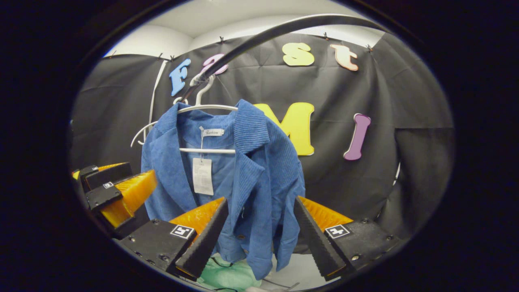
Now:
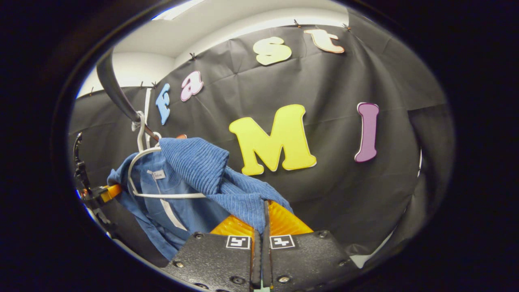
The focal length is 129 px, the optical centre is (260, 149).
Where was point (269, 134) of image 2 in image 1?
[280, 122]
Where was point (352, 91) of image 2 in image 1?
[354, 103]
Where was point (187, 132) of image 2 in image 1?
hidden
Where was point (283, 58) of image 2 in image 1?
[306, 63]
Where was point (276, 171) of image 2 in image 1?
hidden
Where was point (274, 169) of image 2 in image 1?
hidden
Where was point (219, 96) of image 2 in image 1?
[242, 81]
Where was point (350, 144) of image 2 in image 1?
[342, 144]
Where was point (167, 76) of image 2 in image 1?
[189, 52]
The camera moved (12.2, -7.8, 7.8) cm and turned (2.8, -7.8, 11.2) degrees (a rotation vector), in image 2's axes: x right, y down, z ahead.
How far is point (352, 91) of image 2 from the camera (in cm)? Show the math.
In image 1: (354, 103)
Lens distortion: too large to triangulate
Estimated depth ≈ 41.9 cm
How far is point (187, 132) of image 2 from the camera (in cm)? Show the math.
In image 1: hidden, so can't triangulate
Estimated depth ≈ 72.7 cm
